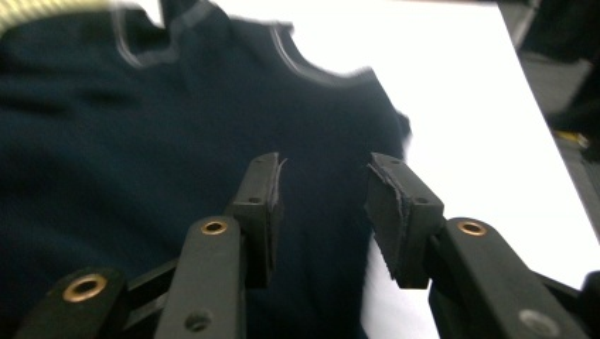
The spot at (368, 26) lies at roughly 40.4cm from the camera.
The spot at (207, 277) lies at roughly 5.6cm from the camera.
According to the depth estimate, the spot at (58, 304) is 5.2cm from the camera.
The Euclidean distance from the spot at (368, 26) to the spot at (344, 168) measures 27.5cm.
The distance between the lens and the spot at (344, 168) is 21.3cm.
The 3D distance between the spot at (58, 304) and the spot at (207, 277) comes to 2.5cm.
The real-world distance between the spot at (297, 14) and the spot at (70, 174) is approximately 36.4cm.
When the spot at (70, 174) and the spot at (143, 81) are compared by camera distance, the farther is the spot at (143, 81).
